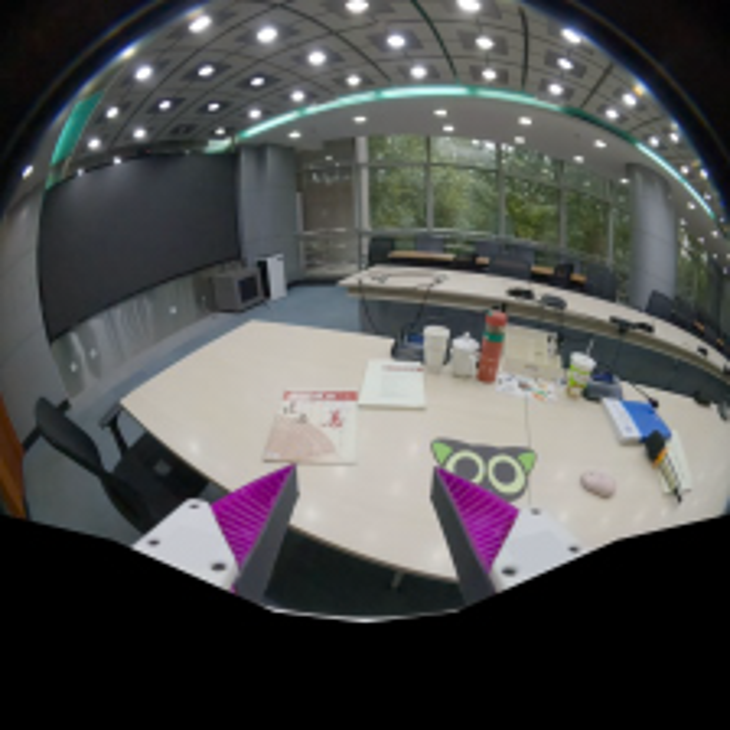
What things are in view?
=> Tables, chairs, cups, a red bottle, booklets, a mouse, a screen, windows
How far does the camera sit from the large pale table at pixel column 278, row 386?
=> 0.87 m
Which is farther out, pixel column 483, row 457 or the white paper sheet at pixel column 395, row 382?
=> the white paper sheet at pixel column 395, row 382
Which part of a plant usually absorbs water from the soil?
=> The roots
Which of pixel column 138, row 347 and pixel column 552, row 213 is the camera farther from?
=> pixel column 552, row 213
Camera-to-pink-red booklet at pixel column 314, row 422 range?
=> 0.71 m
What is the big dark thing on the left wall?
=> It is a large black display screen.
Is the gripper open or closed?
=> It is open
